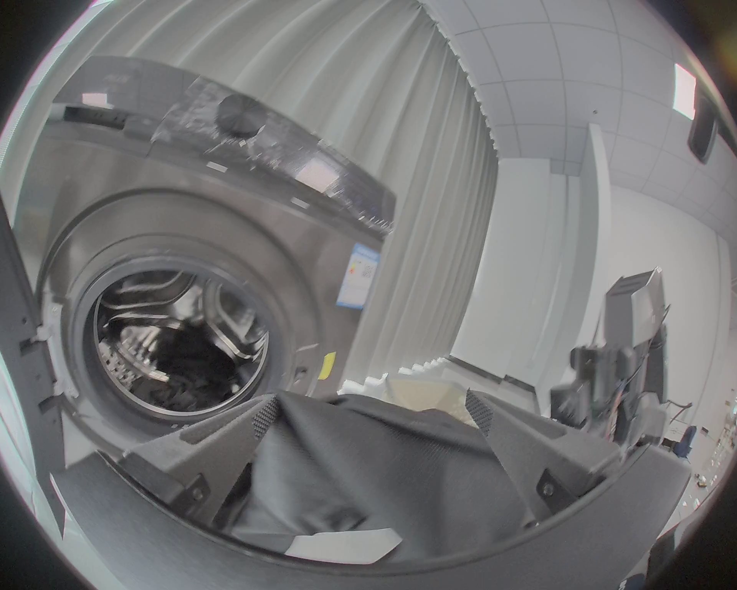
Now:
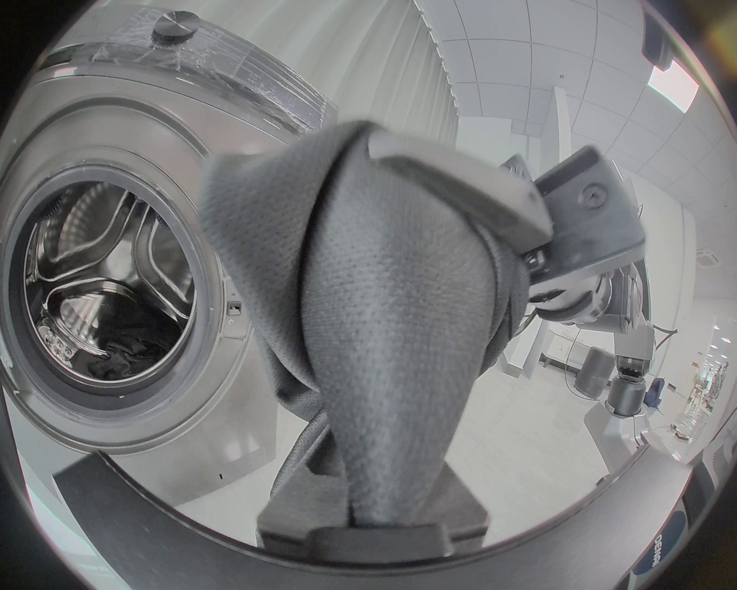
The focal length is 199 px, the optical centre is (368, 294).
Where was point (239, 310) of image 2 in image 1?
[304, 374]
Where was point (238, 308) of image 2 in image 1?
[304, 372]
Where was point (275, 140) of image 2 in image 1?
[345, 237]
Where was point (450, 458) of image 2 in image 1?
hidden
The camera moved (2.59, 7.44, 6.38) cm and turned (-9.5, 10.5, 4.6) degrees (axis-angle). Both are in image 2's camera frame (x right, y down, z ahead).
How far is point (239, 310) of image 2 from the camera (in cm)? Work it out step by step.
In image 1: (304, 374)
Lens distortion: too large to triangulate
Depth by eye ≈ 26.4 cm
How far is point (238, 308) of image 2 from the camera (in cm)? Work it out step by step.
In image 1: (304, 372)
Lens distortion: too large to triangulate
Depth by eye ≈ 26.3 cm
